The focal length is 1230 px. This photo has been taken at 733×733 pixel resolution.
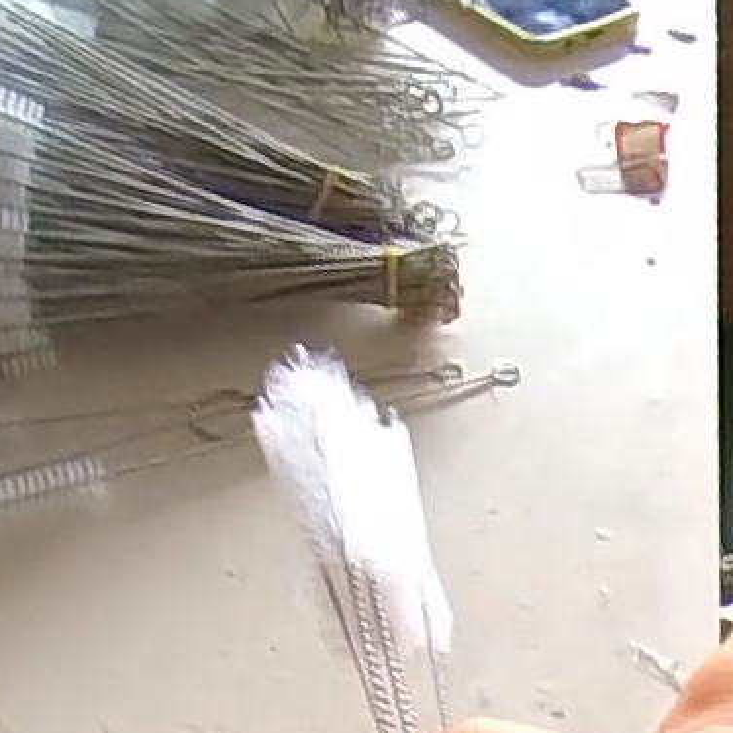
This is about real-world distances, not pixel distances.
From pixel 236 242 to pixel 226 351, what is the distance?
39 mm

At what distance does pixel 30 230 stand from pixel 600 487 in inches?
8.04

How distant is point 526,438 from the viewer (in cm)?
41.7

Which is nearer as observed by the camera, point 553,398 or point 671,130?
point 553,398

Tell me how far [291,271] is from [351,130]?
4.98 inches

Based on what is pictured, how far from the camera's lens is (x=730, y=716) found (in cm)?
18.8

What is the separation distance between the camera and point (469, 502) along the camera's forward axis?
39.3 centimetres

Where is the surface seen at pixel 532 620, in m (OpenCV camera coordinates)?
(0.049, 0.075, 0.359)

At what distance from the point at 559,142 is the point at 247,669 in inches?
12.01

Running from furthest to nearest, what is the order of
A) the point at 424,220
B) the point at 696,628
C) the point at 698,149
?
the point at 698,149 → the point at 424,220 → the point at 696,628

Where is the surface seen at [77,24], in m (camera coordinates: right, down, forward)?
(-0.124, -0.146, 0.539)

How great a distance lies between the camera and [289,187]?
1.530 ft

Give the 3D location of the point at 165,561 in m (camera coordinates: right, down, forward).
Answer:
(-0.061, 0.059, 0.373)

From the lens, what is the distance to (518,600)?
0.363 metres

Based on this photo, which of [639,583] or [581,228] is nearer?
[639,583]

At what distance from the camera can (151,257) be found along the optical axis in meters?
0.428

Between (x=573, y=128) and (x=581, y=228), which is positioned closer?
(x=581, y=228)

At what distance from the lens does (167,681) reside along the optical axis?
0.341 m

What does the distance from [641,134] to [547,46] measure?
8.5cm

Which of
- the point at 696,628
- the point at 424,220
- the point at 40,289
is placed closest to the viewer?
the point at 696,628

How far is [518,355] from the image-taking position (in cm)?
44.8

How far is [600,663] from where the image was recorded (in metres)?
0.348
